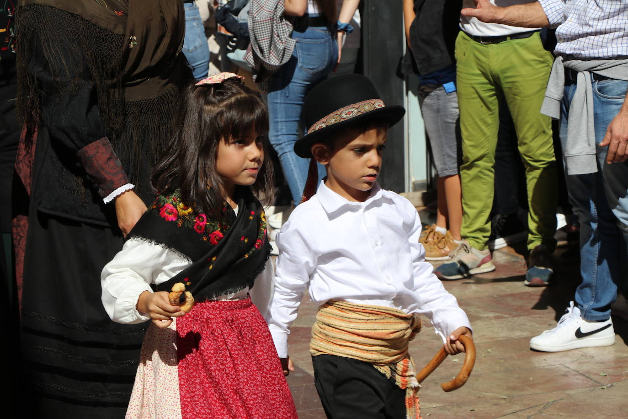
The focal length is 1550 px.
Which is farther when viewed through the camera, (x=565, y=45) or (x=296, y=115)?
(x=296, y=115)

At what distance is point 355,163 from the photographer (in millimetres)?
5242

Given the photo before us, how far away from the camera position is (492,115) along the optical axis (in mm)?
10828

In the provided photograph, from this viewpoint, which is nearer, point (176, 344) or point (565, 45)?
point (176, 344)

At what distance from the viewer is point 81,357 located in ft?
18.4

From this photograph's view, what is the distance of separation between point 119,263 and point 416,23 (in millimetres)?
7259

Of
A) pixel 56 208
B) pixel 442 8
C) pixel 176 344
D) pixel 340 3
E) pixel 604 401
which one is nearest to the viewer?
pixel 176 344

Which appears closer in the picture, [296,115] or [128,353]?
[128,353]

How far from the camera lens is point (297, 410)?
7125 millimetres

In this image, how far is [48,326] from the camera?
222 inches

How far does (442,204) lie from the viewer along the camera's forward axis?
1219cm

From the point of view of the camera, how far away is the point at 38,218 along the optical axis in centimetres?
562

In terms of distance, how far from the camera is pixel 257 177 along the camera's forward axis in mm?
5387

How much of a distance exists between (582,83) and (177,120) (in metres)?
3.23

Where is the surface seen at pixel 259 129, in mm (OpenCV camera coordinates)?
(-174, -255, 4937)

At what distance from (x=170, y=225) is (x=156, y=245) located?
0.28 ft

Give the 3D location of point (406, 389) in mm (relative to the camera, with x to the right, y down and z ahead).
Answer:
(320, 620, 5363)

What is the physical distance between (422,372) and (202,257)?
0.92 metres

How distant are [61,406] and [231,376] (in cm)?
124

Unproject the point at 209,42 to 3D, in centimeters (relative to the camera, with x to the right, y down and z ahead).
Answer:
(-92, -146, 1365)

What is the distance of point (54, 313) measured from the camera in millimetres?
5652

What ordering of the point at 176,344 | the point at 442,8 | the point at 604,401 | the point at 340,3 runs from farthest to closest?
1. the point at 340,3
2. the point at 442,8
3. the point at 604,401
4. the point at 176,344

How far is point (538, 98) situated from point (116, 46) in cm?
527
